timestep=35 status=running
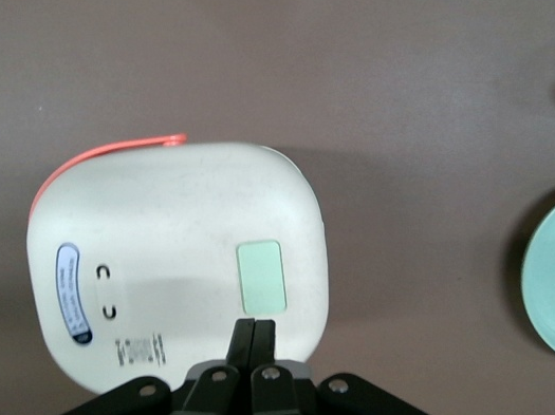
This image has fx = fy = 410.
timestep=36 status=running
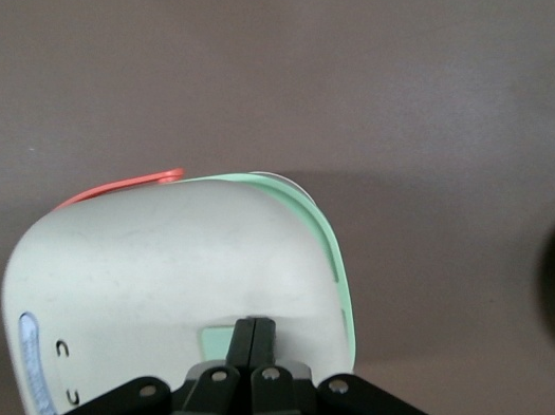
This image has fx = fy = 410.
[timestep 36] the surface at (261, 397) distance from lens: 4 inches.
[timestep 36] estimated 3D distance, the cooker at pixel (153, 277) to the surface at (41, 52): 13 inches.
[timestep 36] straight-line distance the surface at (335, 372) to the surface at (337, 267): 2 inches.
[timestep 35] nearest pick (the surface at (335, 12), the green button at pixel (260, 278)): The green button at pixel (260, 278).
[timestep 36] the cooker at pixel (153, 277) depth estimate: 7 inches.
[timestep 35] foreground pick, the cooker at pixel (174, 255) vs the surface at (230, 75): The cooker at pixel (174, 255).
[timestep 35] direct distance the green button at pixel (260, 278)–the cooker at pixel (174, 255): 2 inches.
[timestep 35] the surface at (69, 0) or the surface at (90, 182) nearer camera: The surface at (90, 182).
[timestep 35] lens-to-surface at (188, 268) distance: 9 inches.
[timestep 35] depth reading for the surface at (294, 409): 4 inches.
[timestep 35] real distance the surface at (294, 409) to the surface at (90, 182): 8 inches.
